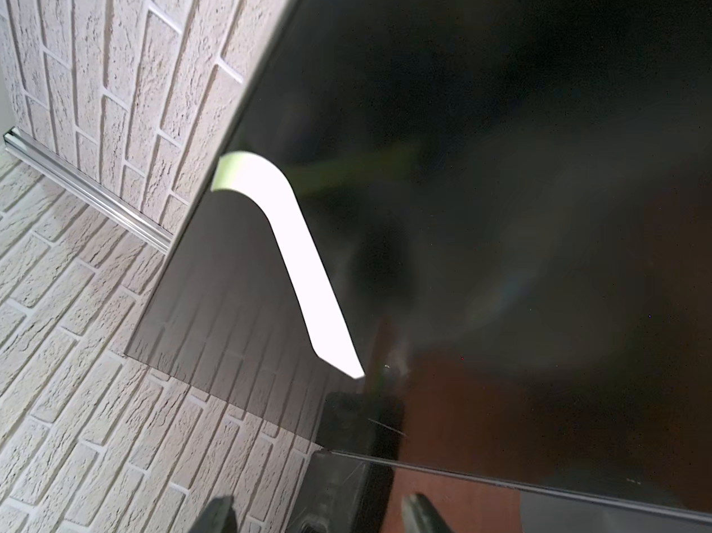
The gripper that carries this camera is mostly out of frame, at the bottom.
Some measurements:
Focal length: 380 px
Where do I need to move, side to side and up and down, to be pointing at the sticky note seen at column 294, row 253?
A: 1 cm to the left, then 4 cm down B: 1 cm to the left, then 4 cm up
-> B
Given the gripper's current pointing direction, how far ahead of the fingertips is the sticky note seen at column 294, row 253?
A: 8 cm B: 24 cm C: 14 cm D: 4 cm
-> A
